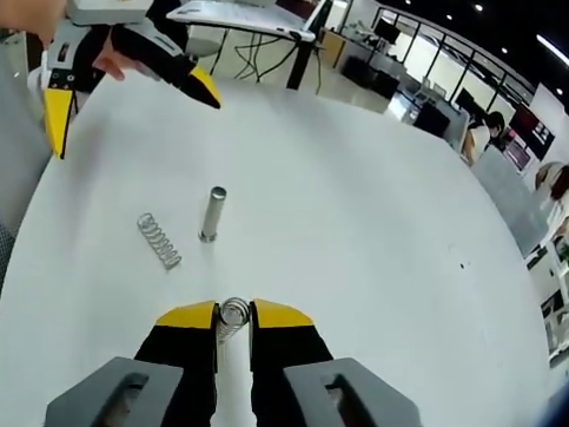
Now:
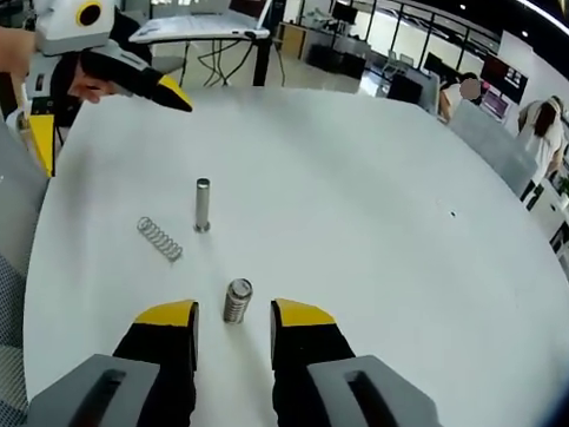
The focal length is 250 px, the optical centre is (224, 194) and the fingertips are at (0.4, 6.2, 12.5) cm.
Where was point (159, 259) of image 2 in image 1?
[155, 264]
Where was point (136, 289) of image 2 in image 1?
[126, 289]
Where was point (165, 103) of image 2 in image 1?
[193, 95]
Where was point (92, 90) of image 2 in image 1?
[118, 66]
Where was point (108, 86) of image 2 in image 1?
[136, 66]
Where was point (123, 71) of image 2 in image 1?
[154, 54]
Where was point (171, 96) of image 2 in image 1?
[201, 89]
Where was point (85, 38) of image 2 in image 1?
[120, 12]
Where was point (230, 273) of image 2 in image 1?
[229, 289]
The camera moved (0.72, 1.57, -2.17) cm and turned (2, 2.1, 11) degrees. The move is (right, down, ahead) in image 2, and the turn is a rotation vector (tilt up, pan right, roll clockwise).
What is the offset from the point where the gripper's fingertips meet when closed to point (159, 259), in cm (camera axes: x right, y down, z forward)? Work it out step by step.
In image 1: (155, 264)
Lens distortion: small
With the camera's turn undone = (155, 264) rotated by (-2, -2.1, -11) degrees = (160, 287)
Shift in y = 287 - 259 = 28 px
Pixels from centre = 287 - 194 = 93 px
Depth = (focal length * move down - pixels from centre * move ahead) / shift = (250 * 1.57 - 93 * (-2.17)) / 28 = (392.5 - (-201.81)) / 28 = 594.31 / 28 = 21.2 cm
Right of the camera ~ -5.8 cm
Down from the camera ~ 5.8 cm
From the fingertips = (right, down, depth) - fingertips = (-5.8, 5.8, 21.2) - (0.4, 6.2, 12.5) = (-6.2, -0.4, 8.7) cm
Between the fingers? no
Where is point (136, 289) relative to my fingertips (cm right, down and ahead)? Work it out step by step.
In image 1: (126, 289)
Lens distortion: too large to triangulate
Depth by eye ~ 19.1 cm
Right of the camera ~ -7.5 cm
Down from the camera ~ 8.0 cm
From the fingertips = (right, down, depth) - fingertips = (-7.5, 8.0, 19.1) - (0.4, 6.2, 12.5) = (-7.9, 1.8, 6.6) cm
Between the fingers? no
